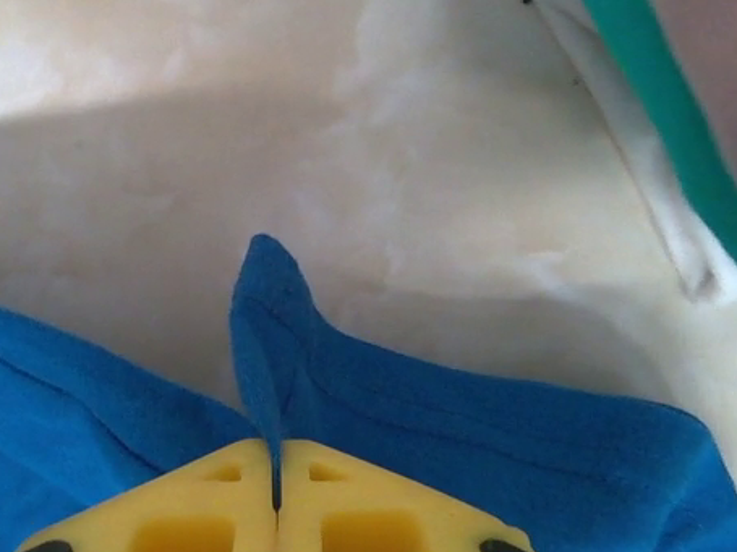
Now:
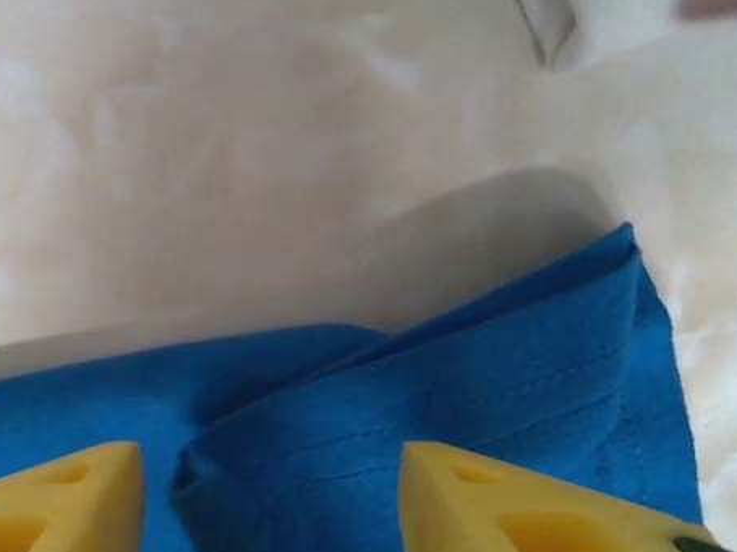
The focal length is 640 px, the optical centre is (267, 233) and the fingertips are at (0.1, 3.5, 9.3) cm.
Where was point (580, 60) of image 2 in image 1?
[717, 298]
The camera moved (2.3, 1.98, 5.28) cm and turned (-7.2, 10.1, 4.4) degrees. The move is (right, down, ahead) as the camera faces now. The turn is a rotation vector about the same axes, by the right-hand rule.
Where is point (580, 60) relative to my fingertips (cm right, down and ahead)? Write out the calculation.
In image 1: (717, 298)
Lens distortion: small
Without the rotation = (717, 298) rotated by (7.2, -10.1, -4.4) degrees = (565, 188)
Shift in y = 188 − 60 = 128 px
Pixels from centre = 188 − 233 = -45 px
Depth = (focal length × move down − pixels from centre × move ahead) / shift = (640 × 1.98 − (-45) × 5.28) / 128 = (1267.2 − (-237.6)) / 128 = 1504.8 / 128 = 11.8 cm
Right of the camera = (x − centre x) × depth / focal length = (580 − 267) × 11.8 / 640 = 5.8 cm
Down from the camera = (y − centre y) × depth / focal length = (60 − 233) × 11.8 / 640 = -3.2 cm
From the fingertips = (right, down, depth) − fingertips = (5.8, -3.2, 11.8) − (0.1, 3.5, 9.3) = (5.7, -6.7, 2.5) cm
If I closed now, would that point be between the fingertips? no
